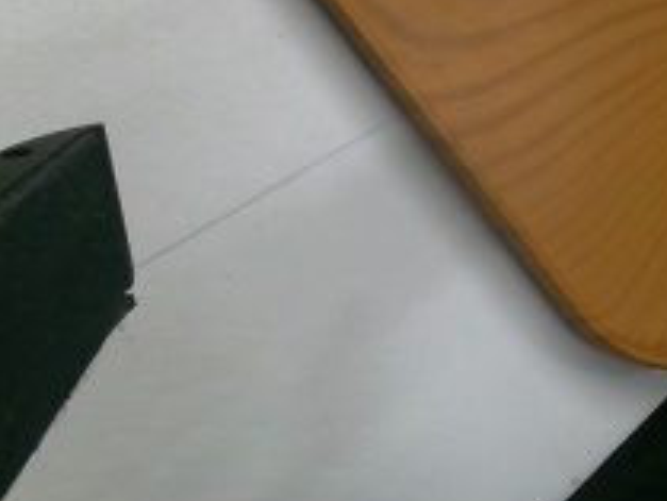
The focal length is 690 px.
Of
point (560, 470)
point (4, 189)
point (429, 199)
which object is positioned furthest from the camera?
point (429, 199)

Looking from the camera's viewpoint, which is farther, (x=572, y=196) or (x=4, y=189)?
(x=572, y=196)

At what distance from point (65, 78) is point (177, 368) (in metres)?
0.08

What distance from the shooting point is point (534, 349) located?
0.587ft

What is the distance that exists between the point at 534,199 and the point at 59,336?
0.14 meters

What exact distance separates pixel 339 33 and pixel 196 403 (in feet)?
0.37

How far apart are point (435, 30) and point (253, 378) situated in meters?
0.11

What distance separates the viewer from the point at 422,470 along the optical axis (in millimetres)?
163

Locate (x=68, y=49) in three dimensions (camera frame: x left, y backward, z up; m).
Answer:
(0.068, -0.186, 0.053)

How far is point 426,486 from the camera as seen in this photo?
0.16m

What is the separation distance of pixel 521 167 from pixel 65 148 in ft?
0.46

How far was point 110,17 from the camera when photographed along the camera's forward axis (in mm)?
191

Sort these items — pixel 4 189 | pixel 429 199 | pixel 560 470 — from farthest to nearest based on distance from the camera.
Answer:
pixel 429 199
pixel 560 470
pixel 4 189

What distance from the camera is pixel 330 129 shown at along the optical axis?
192 mm

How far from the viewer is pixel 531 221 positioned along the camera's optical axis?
0.19m

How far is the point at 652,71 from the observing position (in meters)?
0.21

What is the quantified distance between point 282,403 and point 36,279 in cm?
9.7

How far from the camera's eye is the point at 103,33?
0.19 meters

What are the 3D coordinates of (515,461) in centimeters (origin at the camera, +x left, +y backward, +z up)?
(-4.5, -16.7, -5.2)

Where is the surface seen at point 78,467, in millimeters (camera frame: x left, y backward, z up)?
(52, -153, -45)

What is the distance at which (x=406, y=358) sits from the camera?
0.17 metres

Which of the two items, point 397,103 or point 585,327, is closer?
point 585,327
